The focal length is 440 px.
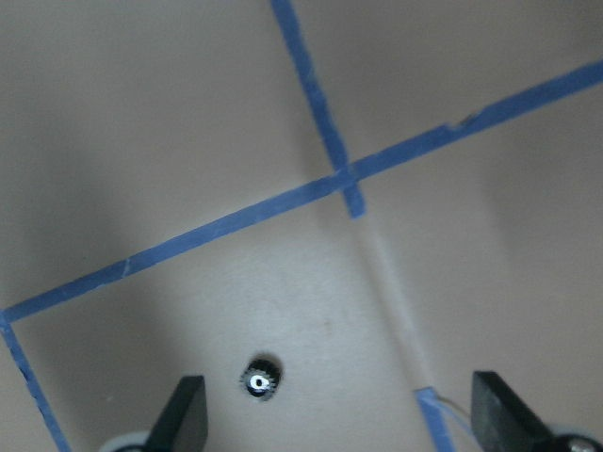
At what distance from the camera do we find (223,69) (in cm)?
22.8

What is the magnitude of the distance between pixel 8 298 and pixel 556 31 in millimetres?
343

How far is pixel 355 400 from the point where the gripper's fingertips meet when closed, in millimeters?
100

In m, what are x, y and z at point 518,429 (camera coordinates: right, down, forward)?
(0.056, 0.053, 0.113)

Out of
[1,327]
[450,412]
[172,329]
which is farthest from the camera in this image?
[1,327]

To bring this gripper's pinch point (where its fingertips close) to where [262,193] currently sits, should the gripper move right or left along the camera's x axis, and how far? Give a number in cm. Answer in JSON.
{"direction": "left", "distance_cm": 3.4}

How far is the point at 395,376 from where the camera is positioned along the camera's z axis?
0.242 meters

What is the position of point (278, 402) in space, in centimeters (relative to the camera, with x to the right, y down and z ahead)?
(-1.5, 10.4, 25.8)

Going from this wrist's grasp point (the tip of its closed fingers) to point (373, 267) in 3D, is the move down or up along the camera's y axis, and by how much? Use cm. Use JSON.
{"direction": "up", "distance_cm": 3.5}

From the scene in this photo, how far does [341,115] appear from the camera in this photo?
0.727 feet

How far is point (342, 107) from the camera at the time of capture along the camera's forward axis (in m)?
0.221

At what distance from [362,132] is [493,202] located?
73mm

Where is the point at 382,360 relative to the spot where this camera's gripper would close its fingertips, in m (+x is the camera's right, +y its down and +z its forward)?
(0.032, 0.016, 0.081)

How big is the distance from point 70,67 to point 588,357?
1.038 feet

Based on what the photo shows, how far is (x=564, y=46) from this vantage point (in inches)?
7.79

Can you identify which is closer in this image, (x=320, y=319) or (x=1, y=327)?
(x=320, y=319)

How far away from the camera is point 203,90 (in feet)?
0.761

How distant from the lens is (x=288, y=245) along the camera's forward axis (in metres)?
0.239

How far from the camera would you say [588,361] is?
22.2 centimetres

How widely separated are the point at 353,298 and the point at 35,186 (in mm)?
199

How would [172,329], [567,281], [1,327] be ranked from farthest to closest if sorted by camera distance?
[1,327] → [172,329] → [567,281]

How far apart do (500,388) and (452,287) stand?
10.0 cm

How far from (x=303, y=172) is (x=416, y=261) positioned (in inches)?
2.95

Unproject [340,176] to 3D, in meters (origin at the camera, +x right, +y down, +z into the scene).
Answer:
(0.019, -0.026, 0.227)

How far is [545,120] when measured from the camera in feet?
0.673

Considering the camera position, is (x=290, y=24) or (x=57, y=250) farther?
(x=57, y=250)
